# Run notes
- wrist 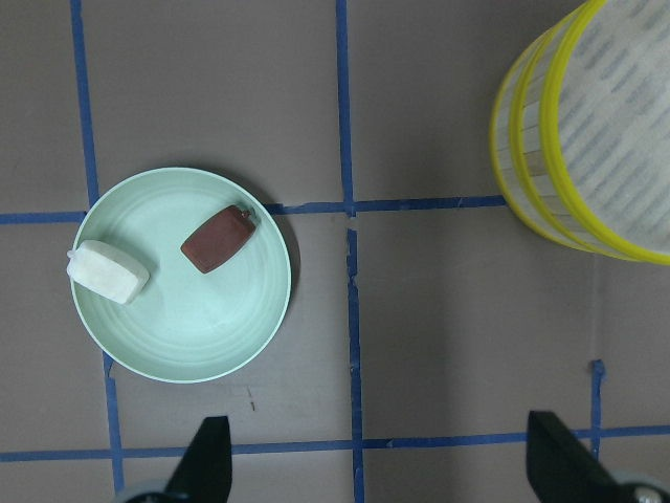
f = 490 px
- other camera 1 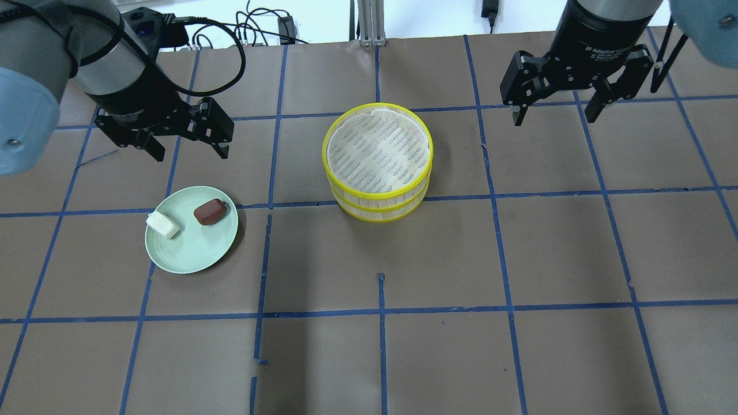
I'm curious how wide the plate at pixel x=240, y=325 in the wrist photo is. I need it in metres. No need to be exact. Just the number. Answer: 0.20
